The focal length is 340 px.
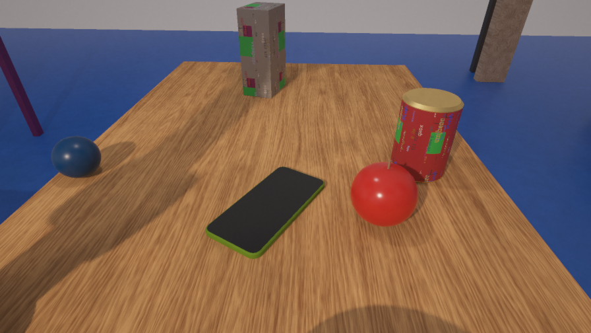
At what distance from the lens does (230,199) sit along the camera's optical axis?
42.6cm

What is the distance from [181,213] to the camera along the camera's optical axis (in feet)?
1.319

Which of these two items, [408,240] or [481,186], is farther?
[481,186]

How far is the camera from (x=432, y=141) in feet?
1.367

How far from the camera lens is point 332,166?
49.1 centimetres

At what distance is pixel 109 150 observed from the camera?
1.725ft

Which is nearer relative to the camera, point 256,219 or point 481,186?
point 256,219

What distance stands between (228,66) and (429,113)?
0.635m

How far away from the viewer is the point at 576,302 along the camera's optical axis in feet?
0.996

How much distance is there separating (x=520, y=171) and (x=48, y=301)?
6.621 ft

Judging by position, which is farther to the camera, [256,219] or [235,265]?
[256,219]

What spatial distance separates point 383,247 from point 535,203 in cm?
155.3

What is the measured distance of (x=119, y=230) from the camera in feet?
1.240

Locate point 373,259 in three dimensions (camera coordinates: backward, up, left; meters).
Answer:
(-0.345, -0.095, -0.080)

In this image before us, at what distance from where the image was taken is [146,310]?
295 millimetres

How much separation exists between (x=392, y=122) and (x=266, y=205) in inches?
12.83

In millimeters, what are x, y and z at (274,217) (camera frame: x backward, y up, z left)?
(-385, -59, 25)
